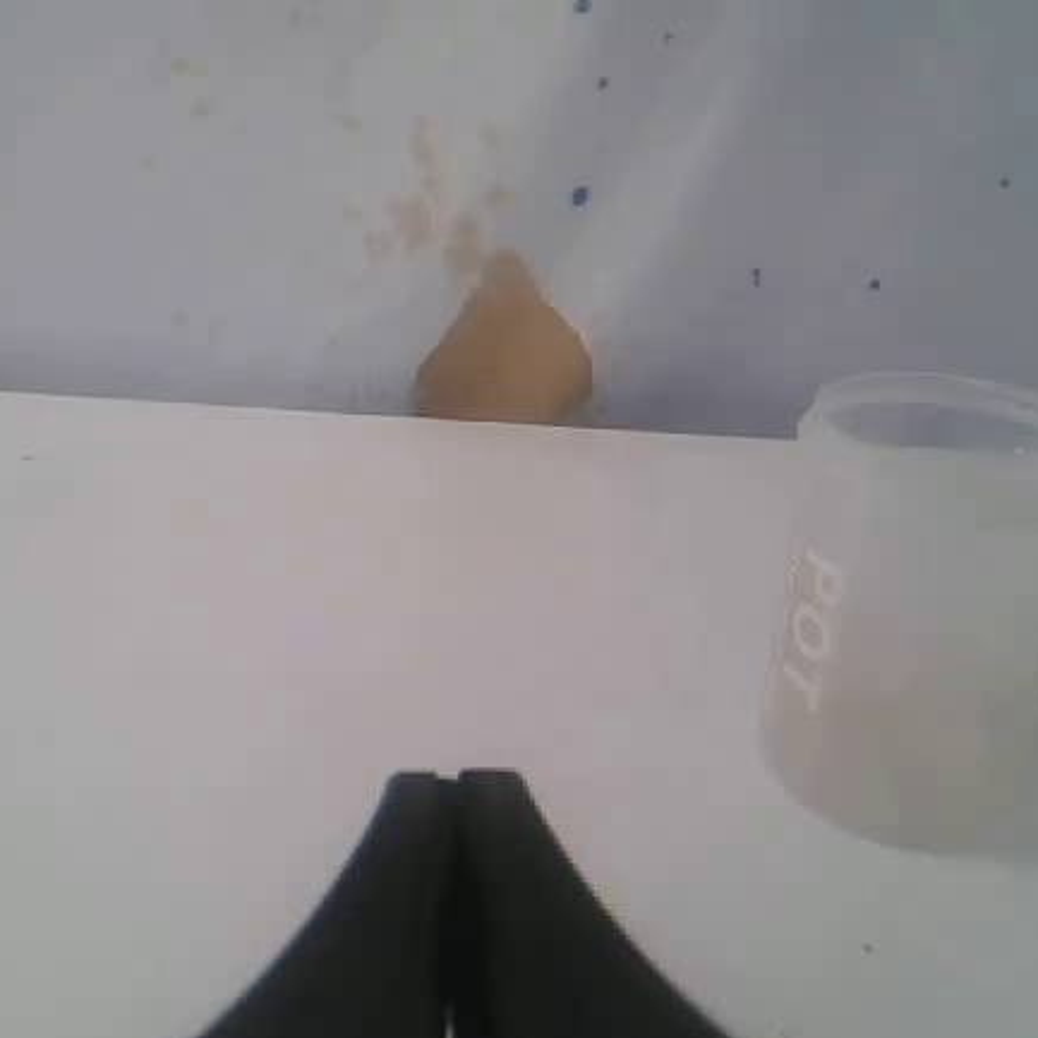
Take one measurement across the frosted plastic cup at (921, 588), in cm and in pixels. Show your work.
Physical size ≈ 15.2 cm
Endpoints: (847, 828), (986, 382)
Apparent size = √((986 − 847)² + (828 − 382)²) = 467 px
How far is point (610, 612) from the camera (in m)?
0.500
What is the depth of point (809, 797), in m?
0.400
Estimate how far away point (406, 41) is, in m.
0.598
